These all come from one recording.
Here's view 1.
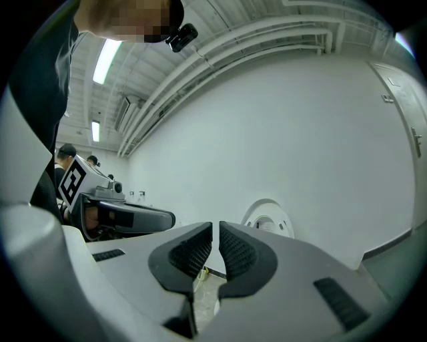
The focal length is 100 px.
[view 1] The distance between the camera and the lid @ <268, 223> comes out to 66.1 cm.
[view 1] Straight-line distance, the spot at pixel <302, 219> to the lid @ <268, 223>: 27.3 cm.
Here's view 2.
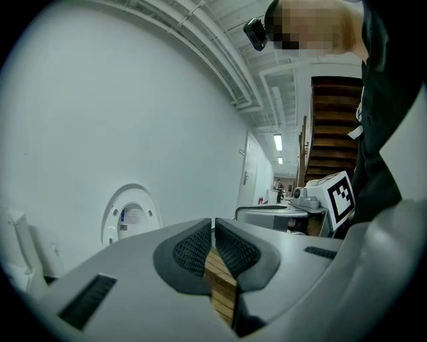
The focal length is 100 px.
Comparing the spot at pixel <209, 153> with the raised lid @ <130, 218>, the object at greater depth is the spot at pixel <209, 153>.
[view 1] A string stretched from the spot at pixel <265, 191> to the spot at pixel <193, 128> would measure 122.4 cm.
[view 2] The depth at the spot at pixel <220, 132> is 144.3 cm.
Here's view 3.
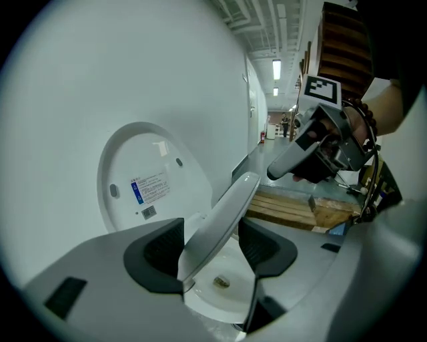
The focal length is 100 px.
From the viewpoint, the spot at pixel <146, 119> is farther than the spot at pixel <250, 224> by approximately 27.5 cm.
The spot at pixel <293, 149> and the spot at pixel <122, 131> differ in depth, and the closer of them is the spot at pixel <293, 149>.
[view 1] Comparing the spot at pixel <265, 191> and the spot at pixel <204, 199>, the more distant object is the spot at pixel <204, 199>.
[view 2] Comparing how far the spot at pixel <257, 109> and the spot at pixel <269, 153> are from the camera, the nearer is the spot at pixel <257, 109>.
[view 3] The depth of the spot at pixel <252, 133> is 207.0 cm.
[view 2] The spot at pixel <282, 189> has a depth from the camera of 426.3 cm.
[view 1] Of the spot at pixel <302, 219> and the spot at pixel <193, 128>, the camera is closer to the spot at pixel <302, 219>.
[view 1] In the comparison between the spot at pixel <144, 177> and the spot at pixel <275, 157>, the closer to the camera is the spot at pixel <275, 157>.
